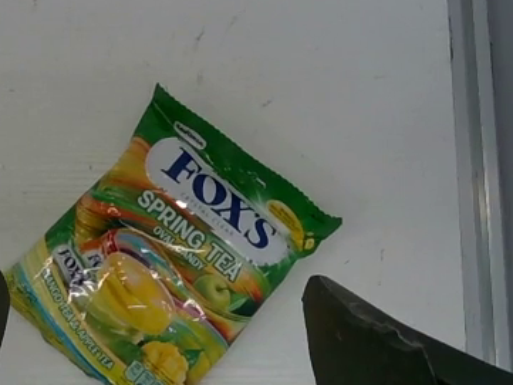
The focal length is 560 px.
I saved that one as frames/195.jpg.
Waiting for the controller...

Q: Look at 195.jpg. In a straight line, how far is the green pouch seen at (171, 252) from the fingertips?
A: I estimate 16.9cm.
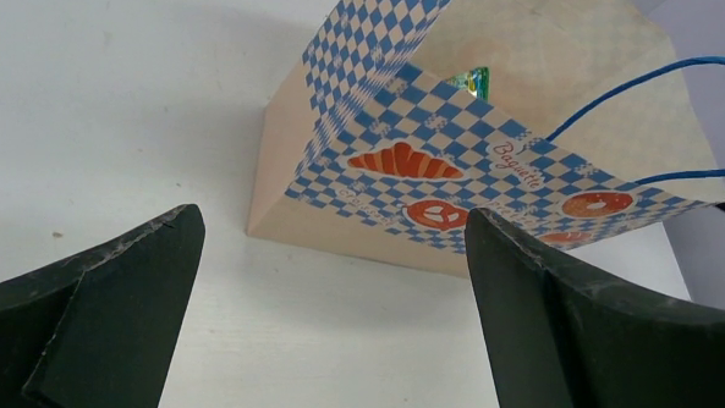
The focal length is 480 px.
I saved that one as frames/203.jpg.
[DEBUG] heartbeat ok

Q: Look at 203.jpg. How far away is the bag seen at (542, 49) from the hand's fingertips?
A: About 36.3cm.
